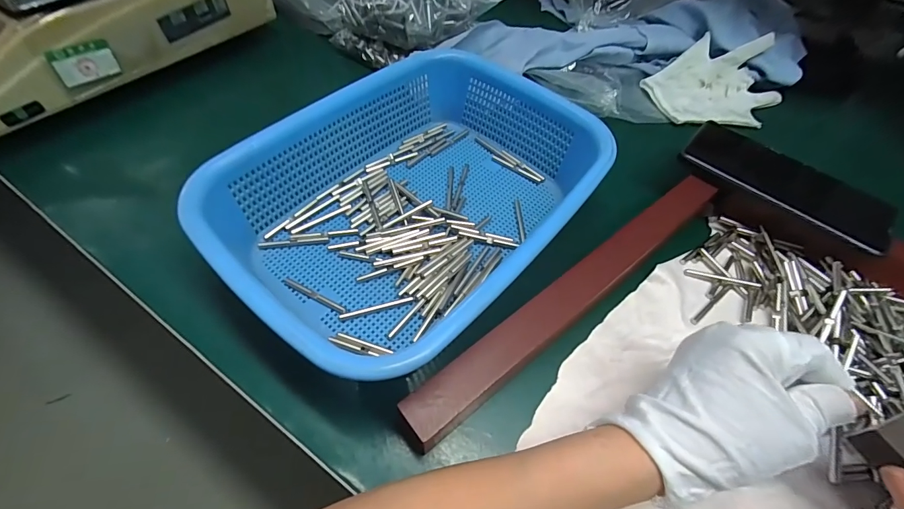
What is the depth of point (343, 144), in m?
0.269
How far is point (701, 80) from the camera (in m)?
0.429
